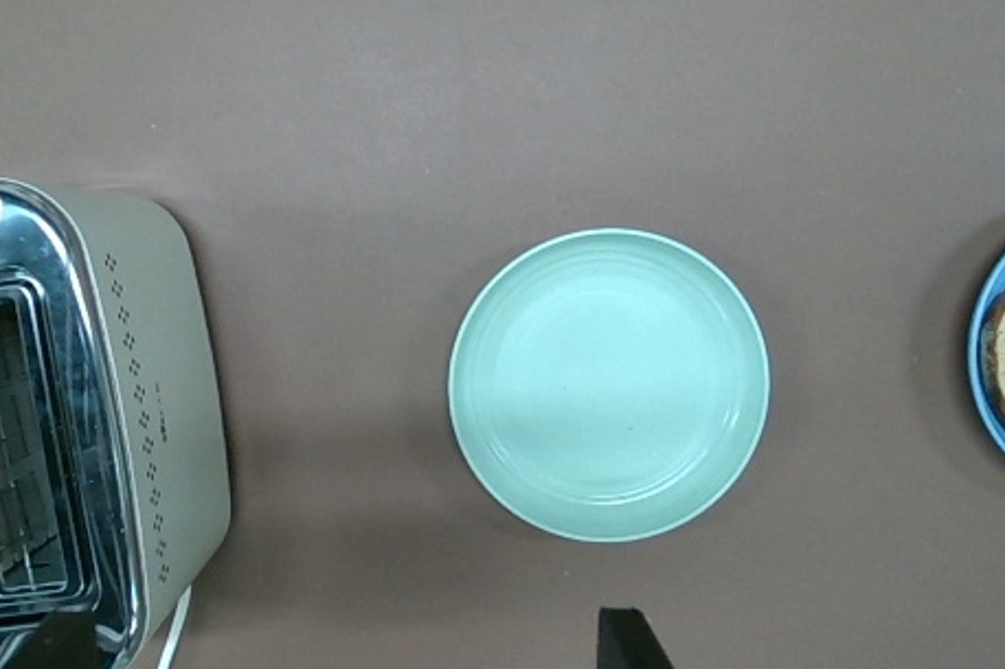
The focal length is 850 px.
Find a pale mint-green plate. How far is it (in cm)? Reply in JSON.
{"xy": [608, 360], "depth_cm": 54.5}
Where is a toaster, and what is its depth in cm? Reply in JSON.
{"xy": [49, 305], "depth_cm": 38.1}
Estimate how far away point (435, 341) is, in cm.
55.6
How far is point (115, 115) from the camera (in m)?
0.554
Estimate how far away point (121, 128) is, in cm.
55.5
